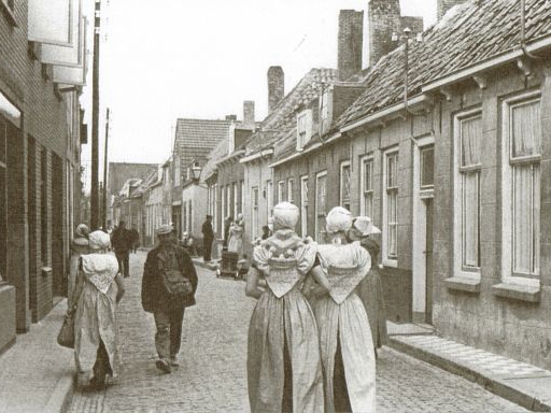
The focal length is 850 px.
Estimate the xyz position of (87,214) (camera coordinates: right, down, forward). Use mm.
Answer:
(-16300, 701, 73906)

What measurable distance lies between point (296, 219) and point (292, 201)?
59.1ft

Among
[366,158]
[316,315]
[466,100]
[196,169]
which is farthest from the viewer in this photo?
[196,169]

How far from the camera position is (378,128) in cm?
1554

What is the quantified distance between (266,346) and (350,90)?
1448 centimetres

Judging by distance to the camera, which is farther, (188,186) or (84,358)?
(188,186)

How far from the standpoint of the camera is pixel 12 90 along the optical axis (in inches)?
437

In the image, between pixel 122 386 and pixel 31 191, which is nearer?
pixel 122 386

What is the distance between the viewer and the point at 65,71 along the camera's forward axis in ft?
55.0

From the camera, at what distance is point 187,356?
35.2ft

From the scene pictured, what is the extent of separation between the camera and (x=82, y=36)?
49.8ft

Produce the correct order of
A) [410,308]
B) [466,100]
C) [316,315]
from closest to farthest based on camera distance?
[316,315], [466,100], [410,308]

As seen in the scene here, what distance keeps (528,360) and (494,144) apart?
8.72 feet

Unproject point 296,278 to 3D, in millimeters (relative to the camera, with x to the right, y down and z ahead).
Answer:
(154, 524, 6261)

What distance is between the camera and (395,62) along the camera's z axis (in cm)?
1890

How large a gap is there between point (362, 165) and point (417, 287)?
148 inches

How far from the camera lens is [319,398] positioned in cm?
615

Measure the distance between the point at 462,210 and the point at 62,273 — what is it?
9.38 metres

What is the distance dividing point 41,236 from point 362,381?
9717mm

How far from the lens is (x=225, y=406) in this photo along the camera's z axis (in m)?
7.66

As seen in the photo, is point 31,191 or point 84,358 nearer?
point 84,358

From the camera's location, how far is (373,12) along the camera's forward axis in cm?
2232

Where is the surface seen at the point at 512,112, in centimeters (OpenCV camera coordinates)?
(285, -113, 1028)
